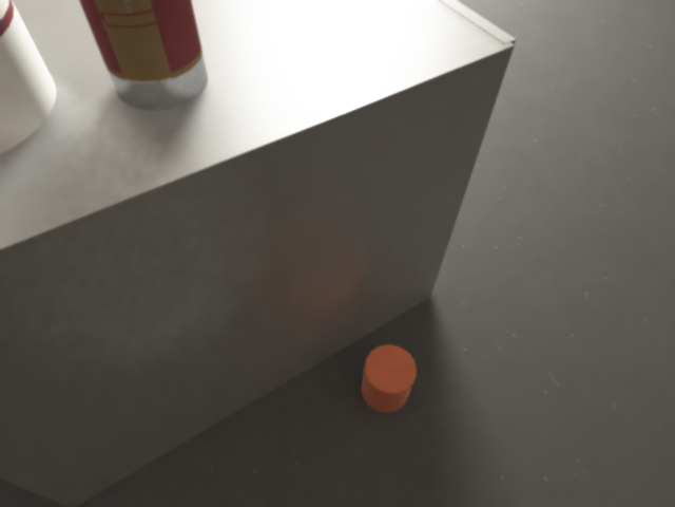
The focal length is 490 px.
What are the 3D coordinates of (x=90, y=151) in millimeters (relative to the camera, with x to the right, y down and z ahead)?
(-110, -45, 216)

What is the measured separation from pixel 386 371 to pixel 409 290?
8.6 centimetres

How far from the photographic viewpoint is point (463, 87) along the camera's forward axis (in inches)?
10.80

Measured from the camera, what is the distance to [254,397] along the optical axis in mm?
421

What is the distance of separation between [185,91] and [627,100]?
680 mm

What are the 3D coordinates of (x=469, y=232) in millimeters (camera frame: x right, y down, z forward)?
(147, -23, 542)

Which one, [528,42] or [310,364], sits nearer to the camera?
[310,364]

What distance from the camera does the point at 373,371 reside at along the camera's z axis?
0.39 metres

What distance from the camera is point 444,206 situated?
1.202ft

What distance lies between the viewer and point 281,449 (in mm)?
402

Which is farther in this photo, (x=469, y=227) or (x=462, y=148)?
(x=469, y=227)

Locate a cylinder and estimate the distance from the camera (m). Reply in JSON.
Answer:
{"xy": [388, 378], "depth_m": 0.391}

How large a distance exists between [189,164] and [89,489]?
0.29 meters

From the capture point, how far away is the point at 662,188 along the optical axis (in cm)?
58.9

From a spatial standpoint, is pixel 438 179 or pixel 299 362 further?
pixel 299 362

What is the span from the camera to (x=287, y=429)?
0.41 meters

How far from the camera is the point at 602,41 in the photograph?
781 millimetres

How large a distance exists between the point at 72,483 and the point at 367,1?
15.01 inches
